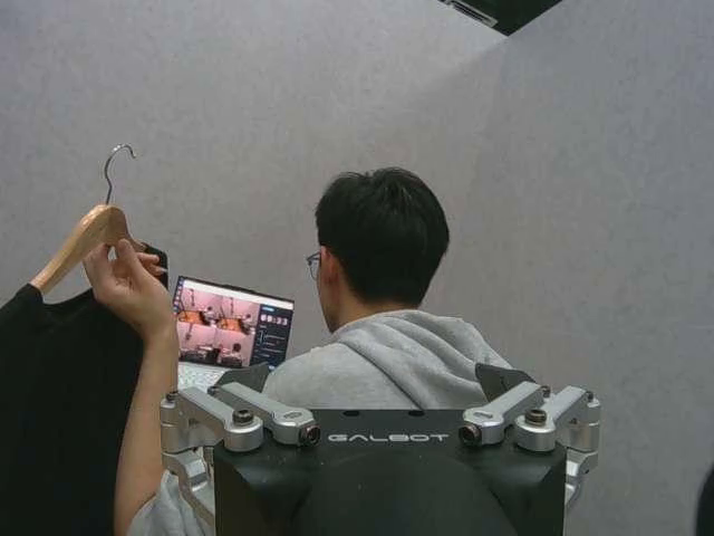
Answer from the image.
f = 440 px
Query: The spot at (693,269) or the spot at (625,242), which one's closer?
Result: The spot at (693,269) is nearer the lens.
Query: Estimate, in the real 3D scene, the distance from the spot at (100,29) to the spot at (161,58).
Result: I'd say 0.17m.
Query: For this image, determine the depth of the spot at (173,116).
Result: I'd say 1.34m.
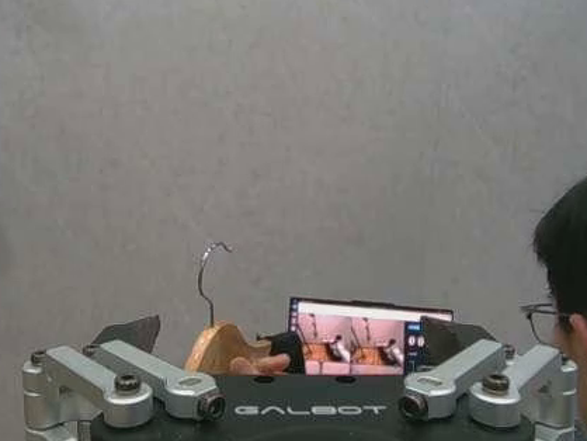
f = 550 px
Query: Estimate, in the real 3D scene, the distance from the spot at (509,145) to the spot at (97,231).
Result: I'd say 1.00m.
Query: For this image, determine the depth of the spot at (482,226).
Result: I'd say 1.32m.
